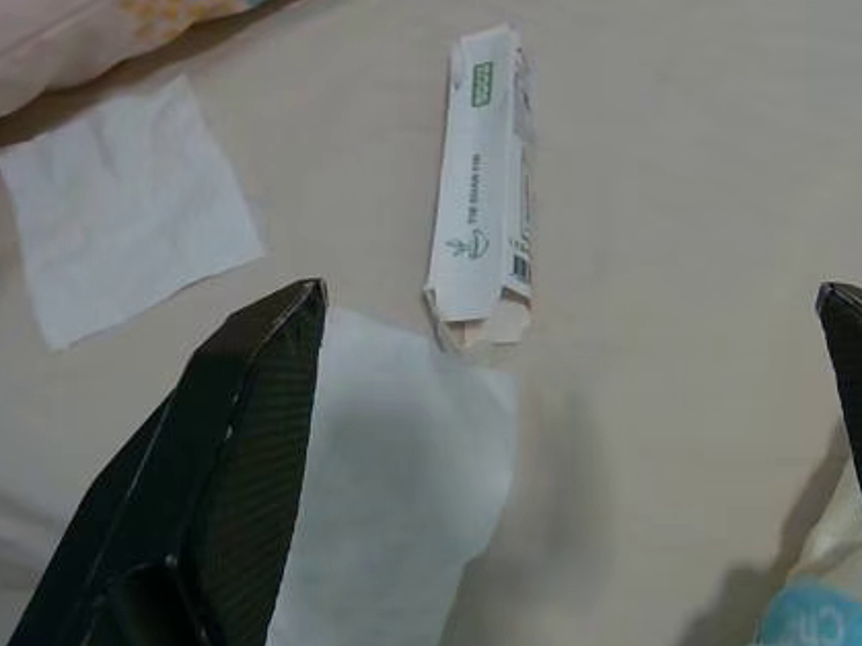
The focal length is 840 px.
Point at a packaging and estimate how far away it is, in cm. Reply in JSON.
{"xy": [480, 268], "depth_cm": 33.4}
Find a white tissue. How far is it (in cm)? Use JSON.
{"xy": [128, 206], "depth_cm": 37.3}
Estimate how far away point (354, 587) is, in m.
0.30
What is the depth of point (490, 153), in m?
0.36
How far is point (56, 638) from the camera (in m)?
0.06
